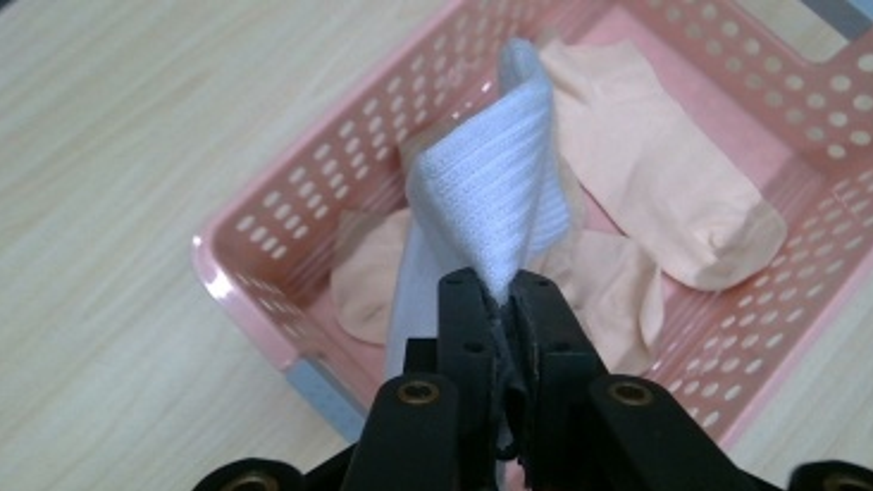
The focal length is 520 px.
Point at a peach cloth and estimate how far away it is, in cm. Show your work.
Pixel: (657, 172)
Endpoints: (545, 43), (746, 275)
Apparent size = sqrt((746 - 545)**2 + (275 - 43)**2) = 307 px
Real size ~ 17.4 cm
Depth = focal length * real size / apparent size = 520 * 17.4 / 307 = 29.5 cm
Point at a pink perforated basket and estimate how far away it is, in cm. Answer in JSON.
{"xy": [833, 129], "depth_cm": 28.3}
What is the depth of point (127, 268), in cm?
28.7
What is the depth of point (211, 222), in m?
0.208
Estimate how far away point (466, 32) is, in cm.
25.6
